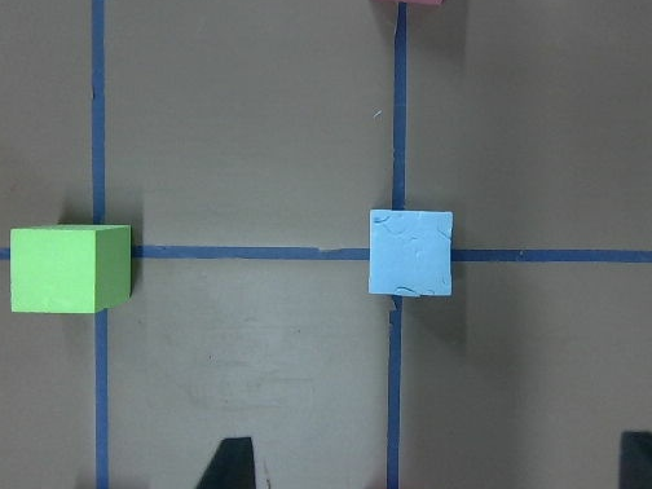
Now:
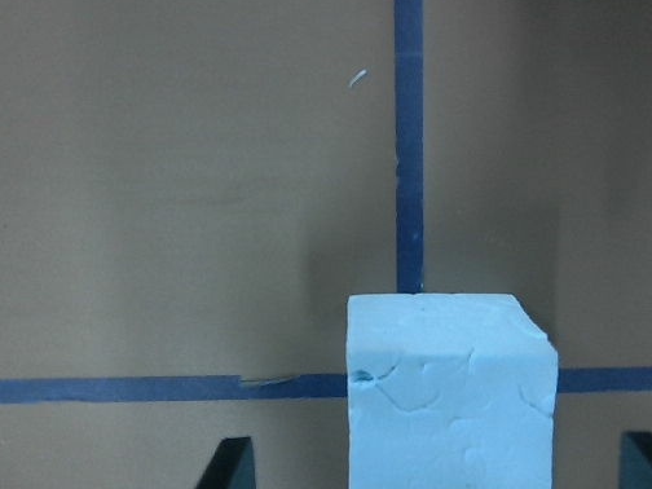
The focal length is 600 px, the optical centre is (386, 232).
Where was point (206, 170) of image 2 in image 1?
[309, 151]
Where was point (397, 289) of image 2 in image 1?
[392, 208]
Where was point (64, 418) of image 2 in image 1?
[234, 266]
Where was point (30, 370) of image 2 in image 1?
[222, 241]
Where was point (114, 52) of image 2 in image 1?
[274, 100]
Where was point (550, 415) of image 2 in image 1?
[449, 238]
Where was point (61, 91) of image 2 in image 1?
[250, 115]
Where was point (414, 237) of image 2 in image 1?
[400, 184]
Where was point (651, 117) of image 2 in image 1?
[505, 134]
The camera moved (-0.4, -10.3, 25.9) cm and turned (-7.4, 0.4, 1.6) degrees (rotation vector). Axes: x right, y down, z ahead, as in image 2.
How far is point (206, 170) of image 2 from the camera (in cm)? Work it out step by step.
Match in image 1: (309, 151)
Lens distortion: small
Corrected for the turn = (309, 151) rotated by (7.4, -0.4, -1.6) degrees = (299, 72)
Disparity in y = 72 - 170 = -98 px
Pixels from centre = 72 - 232 = -160 px
Depth = (focal length * move down - pixels from centre * move ahead) / disparity = (600 * (-10.3) - (-160) * 25.9) / (-98) = (-6180 - (-4144)) / (-98) = -2036 / (-98) = 20.8 cm
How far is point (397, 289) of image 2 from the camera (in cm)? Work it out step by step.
Match in image 1: (392, 208)
Lens distortion: small
Corrected for the turn = (392, 208) rotated by (7.4, -0.4, -1.6) degrees = (386, 129)
Disparity in y = 129 - 289 = -160 px
Pixels from centre = 129 - 232 = -103 px
Depth = (focal length * move down - pixels from centre * move ahead) / disparity = (600 * (-10.3) - (-103) * 25.9) / (-160) = (-6180 - (-2667.7)) / (-160) = -3512.3 / (-160) = 22.0 cm
